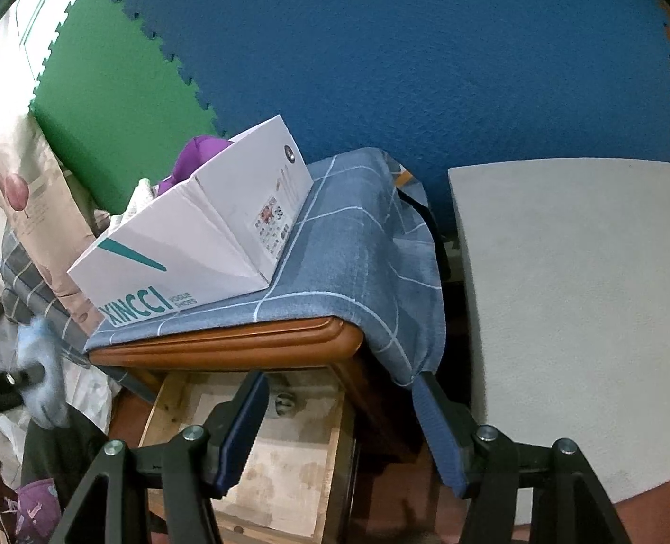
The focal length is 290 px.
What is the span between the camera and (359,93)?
1.406 feet

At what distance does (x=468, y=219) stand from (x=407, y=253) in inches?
4.89

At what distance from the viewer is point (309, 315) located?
0.632 feet

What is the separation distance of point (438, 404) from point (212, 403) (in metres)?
0.485

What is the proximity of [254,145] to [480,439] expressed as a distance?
0.957ft

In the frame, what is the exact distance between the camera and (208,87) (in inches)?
18.13

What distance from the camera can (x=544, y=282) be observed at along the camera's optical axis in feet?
0.571

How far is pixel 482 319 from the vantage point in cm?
17.5

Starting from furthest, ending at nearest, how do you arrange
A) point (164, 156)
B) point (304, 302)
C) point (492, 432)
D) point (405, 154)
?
1. point (164, 156)
2. point (405, 154)
3. point (304, 302)
4. point (492, 432)

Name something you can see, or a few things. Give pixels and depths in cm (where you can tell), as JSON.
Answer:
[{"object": "grey flat panel", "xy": [582, 311], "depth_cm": 14.3}, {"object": "shoebox", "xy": [193, 245], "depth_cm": 21.3}, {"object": "cloth", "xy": [345, 254], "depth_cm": 23.7}, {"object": "pale blue underwear", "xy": [44, 387]}]

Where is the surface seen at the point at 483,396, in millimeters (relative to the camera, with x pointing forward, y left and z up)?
(138, -84, -68)

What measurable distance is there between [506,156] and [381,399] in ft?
1.477

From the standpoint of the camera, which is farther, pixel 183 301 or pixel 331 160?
pixel 331 160

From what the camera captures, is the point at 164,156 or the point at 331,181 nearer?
the point at 331,181

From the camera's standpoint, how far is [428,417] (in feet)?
0.299

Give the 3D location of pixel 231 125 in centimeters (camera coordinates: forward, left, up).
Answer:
(52.0, 21.1, 30.5)

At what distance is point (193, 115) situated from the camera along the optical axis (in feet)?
1.681

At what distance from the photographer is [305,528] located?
0.804ft
